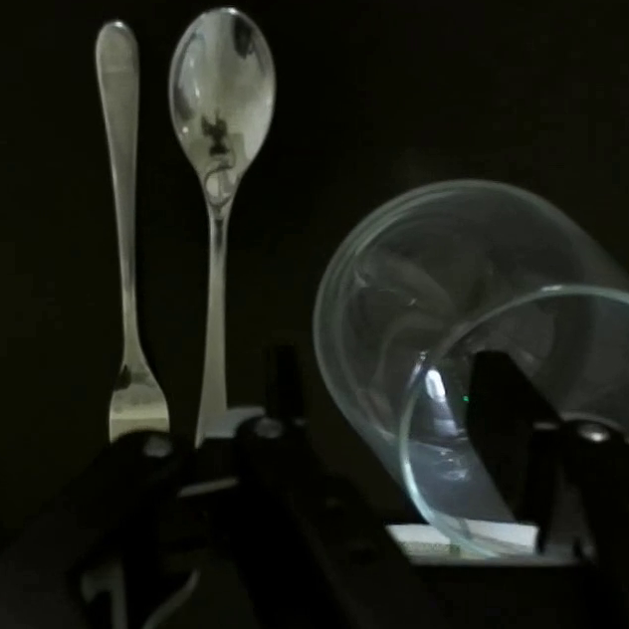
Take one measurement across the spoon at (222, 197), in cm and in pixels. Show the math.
Physical size ≈ 14.2 cm
Edge pixels: (222, 8), (222, 415)
Apparent size = 415 − 8 = 407 px
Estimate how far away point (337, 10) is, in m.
0.23
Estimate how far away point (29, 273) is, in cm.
25.6
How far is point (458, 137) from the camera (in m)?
0.24
